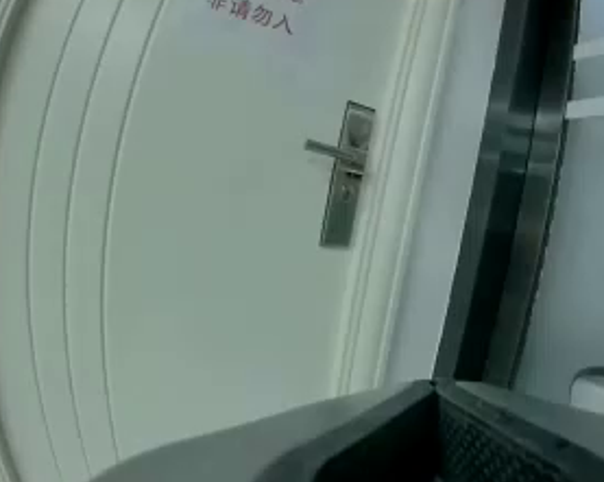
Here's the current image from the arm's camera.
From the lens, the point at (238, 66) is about 26 inches away.
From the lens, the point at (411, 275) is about 32 inches away.
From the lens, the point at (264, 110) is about 27 inches away.
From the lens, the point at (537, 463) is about 2 inches away.
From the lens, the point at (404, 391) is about 4 inches away.
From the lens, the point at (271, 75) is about 27 inches away.
